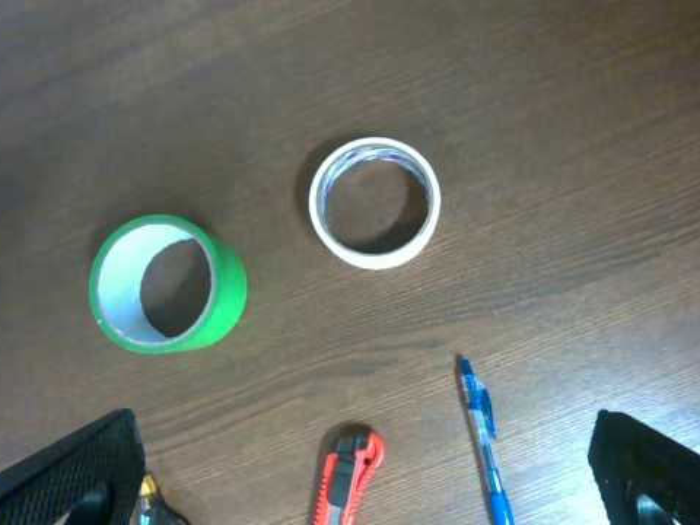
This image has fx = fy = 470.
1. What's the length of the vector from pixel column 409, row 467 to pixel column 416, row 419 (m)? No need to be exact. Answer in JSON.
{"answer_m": 0.03}
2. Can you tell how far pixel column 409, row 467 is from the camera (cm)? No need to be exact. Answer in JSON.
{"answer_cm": 32}
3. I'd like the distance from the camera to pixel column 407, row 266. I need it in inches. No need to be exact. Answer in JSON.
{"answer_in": 13}
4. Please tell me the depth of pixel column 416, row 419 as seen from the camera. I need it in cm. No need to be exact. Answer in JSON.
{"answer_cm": 33}
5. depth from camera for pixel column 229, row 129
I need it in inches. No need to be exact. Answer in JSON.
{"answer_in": 15}
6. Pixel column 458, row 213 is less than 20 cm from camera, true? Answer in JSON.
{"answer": false}
